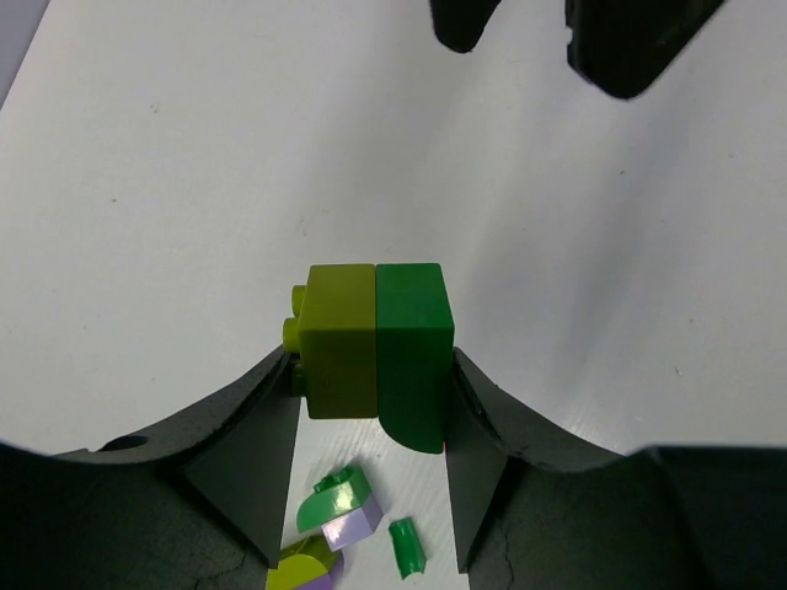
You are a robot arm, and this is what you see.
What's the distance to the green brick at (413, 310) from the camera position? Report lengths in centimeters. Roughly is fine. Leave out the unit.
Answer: 12
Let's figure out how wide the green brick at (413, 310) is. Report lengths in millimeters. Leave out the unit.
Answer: 19
